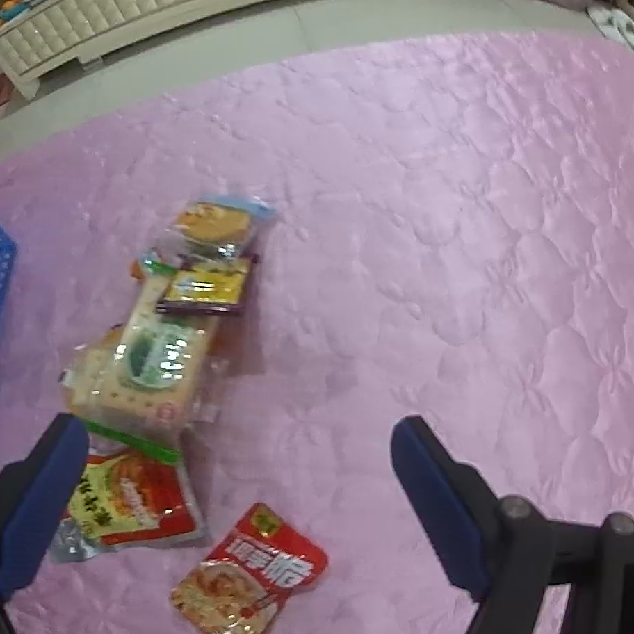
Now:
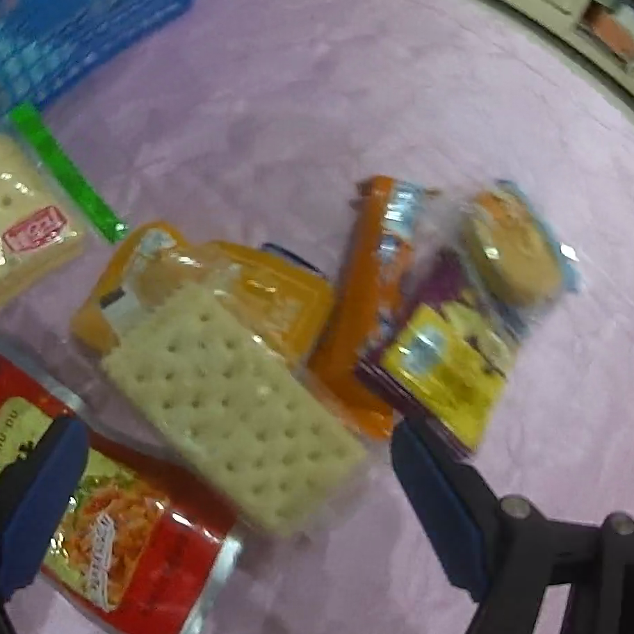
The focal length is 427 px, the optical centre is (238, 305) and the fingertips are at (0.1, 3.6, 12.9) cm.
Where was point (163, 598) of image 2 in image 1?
[172, 501]
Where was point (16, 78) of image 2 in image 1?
out of view
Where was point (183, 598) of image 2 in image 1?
[180, 495]
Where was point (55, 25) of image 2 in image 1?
out of view
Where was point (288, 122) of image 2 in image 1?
[95, 270]
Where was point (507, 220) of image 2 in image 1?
[195, 218]
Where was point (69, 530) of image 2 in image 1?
[116, 499]
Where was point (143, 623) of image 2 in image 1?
[174, 520]
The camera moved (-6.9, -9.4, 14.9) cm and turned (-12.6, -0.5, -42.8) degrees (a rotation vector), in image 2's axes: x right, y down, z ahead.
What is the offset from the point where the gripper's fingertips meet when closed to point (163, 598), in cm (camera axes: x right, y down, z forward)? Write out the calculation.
In image 1: (172, 501)
Lens distortion: too large to triangulate
Depth: about 12.3 cm
Right of the camera: about -2.7 cm
Down from the camera: about 10.3 cm
From the fingertips = (right, down, depth) - fingertips = (-2.7, 10.3, 12.3) - (0.1, 3.6, 12.9) = (-2.8, 6.7, -0.6) cm
Between the fingers? no
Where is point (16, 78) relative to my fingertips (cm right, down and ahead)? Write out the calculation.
In image 1: out of view, so can't triangulate
Depth: about 17.9 cm
Right of the camera: about -11.7 cm
Down from the camera: about -12.0 cm
From the fingertips = (right, down, depth) - fingertips = (-11.7, -12.0, 17.9) - (0.1, 3.6, 12.9) = (-11.8, -15.6, 5.0) cm
Between the fingers? no
